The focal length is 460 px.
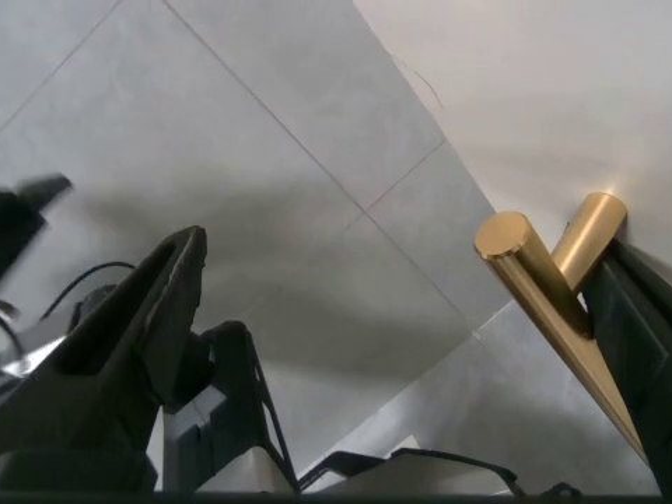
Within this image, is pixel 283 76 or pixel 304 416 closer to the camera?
pixel 283 76

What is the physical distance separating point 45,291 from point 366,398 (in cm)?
55.9

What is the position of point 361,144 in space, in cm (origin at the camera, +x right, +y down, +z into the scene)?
(3.3, -13.3, 56.4)

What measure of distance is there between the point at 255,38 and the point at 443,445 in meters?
0.72

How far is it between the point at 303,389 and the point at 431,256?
34.2 centimetres

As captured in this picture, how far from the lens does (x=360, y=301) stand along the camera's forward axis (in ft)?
2.37

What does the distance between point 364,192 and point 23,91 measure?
39.1 cm

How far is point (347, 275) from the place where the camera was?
689 mm

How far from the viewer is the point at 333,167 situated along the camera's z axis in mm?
578

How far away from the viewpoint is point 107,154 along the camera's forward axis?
524mm

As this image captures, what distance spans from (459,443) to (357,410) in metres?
0.21

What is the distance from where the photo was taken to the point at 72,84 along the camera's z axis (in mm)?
475

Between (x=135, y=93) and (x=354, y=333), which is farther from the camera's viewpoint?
(x=354, y=333)

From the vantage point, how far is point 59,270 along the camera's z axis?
0.60m

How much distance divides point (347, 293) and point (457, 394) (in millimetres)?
303

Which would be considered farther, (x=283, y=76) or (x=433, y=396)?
(x=433, y=396)

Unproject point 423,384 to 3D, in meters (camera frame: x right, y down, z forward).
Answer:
(0.170, 0.256, 0.876)

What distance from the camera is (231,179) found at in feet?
1.87

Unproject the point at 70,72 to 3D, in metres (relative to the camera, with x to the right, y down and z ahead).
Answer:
(-0.269, -0.183, 0.468)

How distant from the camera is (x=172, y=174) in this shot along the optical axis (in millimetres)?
552

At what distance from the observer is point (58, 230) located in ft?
1.86
